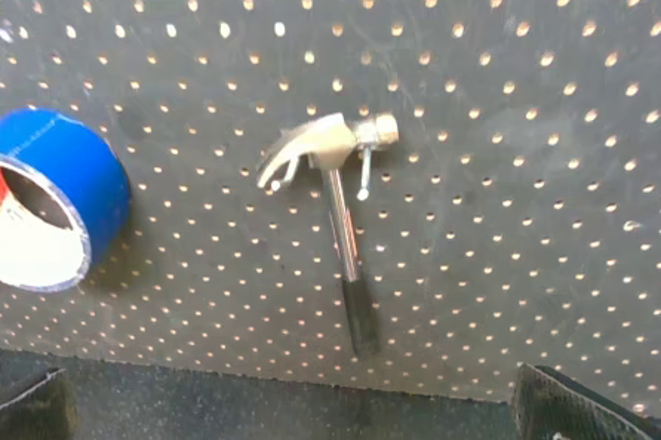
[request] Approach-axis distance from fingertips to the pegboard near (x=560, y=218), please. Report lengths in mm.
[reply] About 155 millimetres
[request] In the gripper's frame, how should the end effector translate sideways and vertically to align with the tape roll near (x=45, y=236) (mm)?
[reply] 160 millimetres left, 77 millimetres down
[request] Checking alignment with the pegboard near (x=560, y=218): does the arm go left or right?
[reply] Right
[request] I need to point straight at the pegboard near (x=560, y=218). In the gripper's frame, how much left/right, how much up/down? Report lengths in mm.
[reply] 138 millimetres right, 44 millimetres down
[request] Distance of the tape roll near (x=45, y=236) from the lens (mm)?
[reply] About 304 millimetres
